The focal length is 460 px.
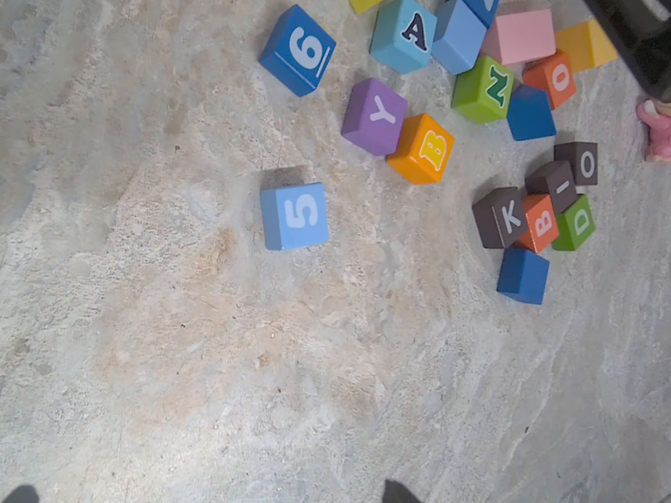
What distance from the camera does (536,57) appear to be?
0.354 metres

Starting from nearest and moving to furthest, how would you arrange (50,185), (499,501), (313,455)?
(50,185) < (313,455) < (499,501)

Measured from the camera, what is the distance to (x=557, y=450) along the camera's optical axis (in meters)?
0.419

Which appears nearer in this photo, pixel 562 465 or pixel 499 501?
pixel 499 501

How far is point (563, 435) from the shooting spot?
424 millimetres

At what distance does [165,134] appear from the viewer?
0.654 feet

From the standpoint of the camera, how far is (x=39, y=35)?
162 millimetres

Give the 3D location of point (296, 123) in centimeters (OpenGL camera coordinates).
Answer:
(-2.2, 6.4, -24.7)

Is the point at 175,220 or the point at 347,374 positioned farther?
the point at 347,374

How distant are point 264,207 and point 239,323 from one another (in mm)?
57

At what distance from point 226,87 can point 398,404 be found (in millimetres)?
205

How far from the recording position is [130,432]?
19.5cm

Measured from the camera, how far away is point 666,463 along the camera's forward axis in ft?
1.774

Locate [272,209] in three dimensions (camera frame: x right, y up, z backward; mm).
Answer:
(-33, 19, -227)

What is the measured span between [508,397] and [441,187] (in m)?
0.157

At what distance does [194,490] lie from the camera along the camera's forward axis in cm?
21.7

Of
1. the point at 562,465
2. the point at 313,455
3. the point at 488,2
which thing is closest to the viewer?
the point at 313,455

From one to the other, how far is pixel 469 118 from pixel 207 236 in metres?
0.201

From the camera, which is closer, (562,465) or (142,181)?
(142,181)

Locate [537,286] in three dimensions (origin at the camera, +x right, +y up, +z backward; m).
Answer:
(0.132, -0.022, -0.366)

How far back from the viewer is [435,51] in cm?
30.4

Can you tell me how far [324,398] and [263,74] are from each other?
16.9cm

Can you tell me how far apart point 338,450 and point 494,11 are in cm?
26.8
